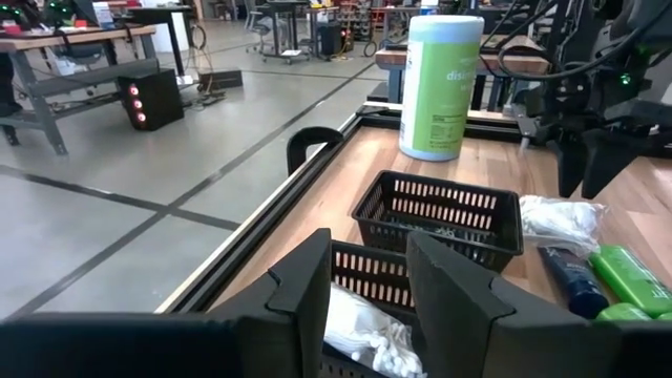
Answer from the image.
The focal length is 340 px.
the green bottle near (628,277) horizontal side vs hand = Right
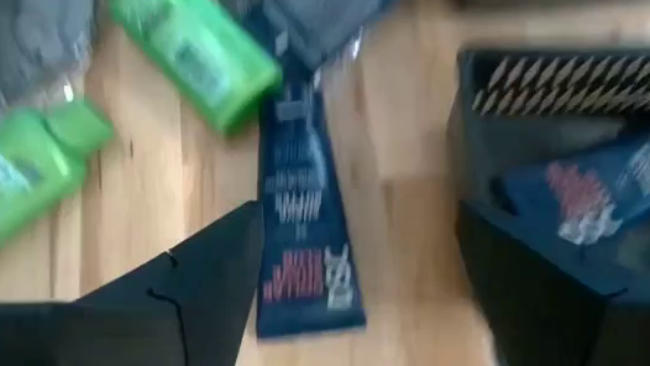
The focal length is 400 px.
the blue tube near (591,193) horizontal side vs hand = Right
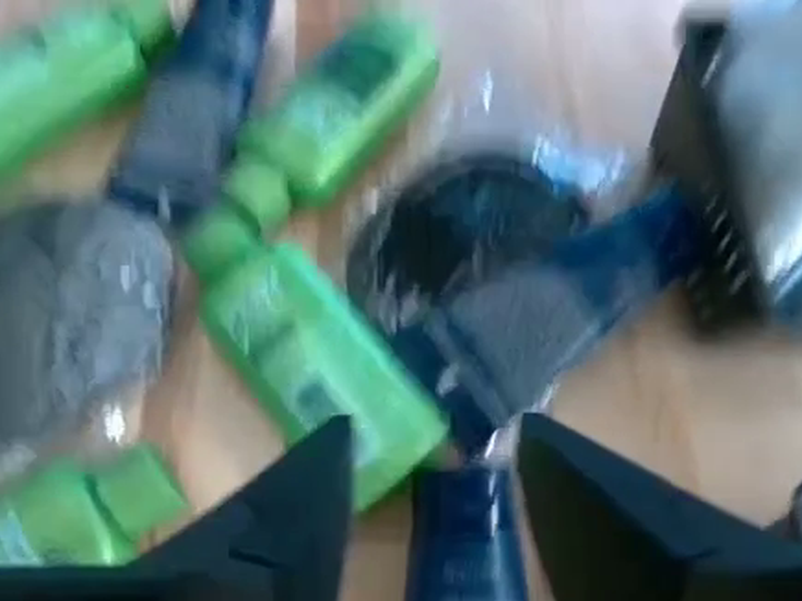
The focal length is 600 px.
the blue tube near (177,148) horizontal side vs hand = Left
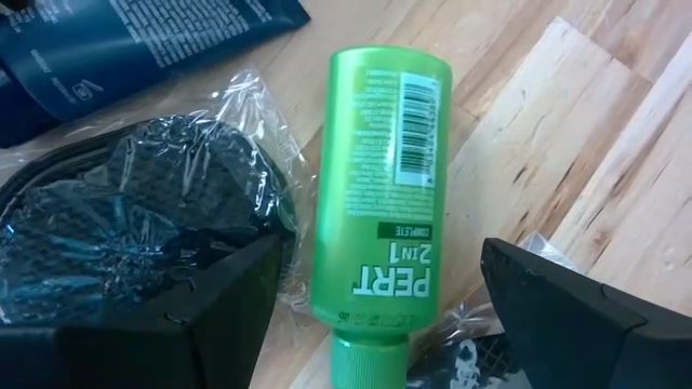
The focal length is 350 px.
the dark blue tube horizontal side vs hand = Left
